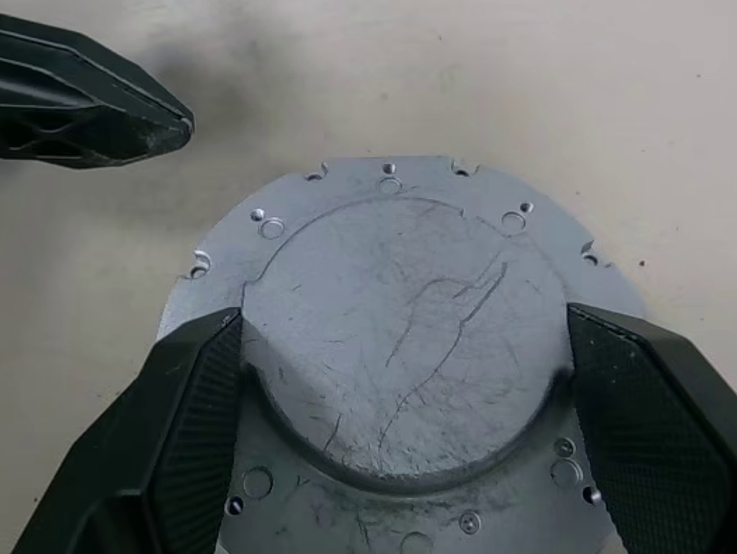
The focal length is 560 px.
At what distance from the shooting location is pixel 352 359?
95 mm

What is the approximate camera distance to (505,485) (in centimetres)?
8.9

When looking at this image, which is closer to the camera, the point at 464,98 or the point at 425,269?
the point at 425,269

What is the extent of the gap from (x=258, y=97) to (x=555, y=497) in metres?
0.155

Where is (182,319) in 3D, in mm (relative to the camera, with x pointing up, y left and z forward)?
(-8, 34, 101)

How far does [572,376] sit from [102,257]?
13.0 centimetres

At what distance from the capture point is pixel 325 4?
0.700 feet

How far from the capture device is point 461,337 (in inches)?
3.82

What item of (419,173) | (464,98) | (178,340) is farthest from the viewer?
(464,98)

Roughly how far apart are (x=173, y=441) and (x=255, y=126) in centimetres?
14.0

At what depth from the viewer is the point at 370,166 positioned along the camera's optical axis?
11.7 centimetres

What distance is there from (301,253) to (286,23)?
0.463 feet

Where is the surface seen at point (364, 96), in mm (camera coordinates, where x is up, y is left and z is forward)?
(62, 1, 188)

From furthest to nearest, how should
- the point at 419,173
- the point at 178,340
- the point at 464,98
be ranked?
1. the point at 464,98
2. the point at 419,173
3. the point at 178,340

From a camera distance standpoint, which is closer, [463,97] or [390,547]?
[390,547]

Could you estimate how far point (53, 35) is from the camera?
120 millimetres

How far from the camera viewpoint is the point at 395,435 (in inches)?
3.47

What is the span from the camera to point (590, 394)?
0.090m

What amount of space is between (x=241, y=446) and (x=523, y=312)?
5.4 cm

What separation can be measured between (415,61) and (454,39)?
18 millimetres

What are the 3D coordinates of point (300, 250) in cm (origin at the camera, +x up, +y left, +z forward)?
(0.5, 1.3, 10.5)

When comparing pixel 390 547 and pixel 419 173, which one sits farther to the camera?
pixel 419 173

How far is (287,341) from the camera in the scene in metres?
0.096
